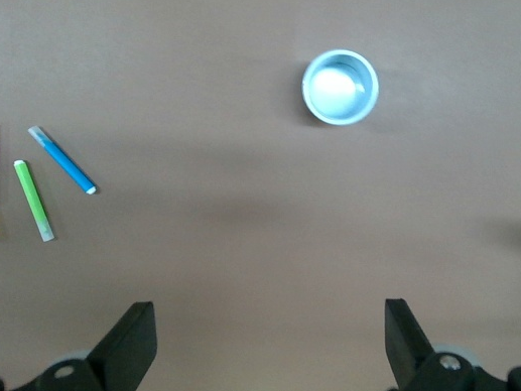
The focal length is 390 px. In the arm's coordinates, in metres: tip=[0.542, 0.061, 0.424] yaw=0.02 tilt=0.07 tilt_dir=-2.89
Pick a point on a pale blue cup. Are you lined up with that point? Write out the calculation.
Pale blue cup: at (340, 79)
Where the gripper would land: (304, 168)
Offset right in the image ≈ 0.052 m
Offset up in the image ≈ 0.130 m
Image right, in the arm's axes = (cos(yaw), sin(yaw)) = (cos(0.02), sin(0.02)) = (1.000, 0.020)
Image up, in the arm's axes = (-sin(yaw), cos(yaw)) = (-0.020, 1.000)
Move = offset right * image right + offset up * image up = 0.052 * (1.000, 0.020) + 0.130 * (-0.020, 1.000) = (0.049, 0.131) m
Target = tip + move = (0.542, 0.061) + (0.049, 0.131) = (0.591, 0.192) m
Distance to move = sqrt(0.049^2 + 0.131^2) = 0.140 m
Lined up (within 0.02 m)? 0.140 >= 0.02, so no
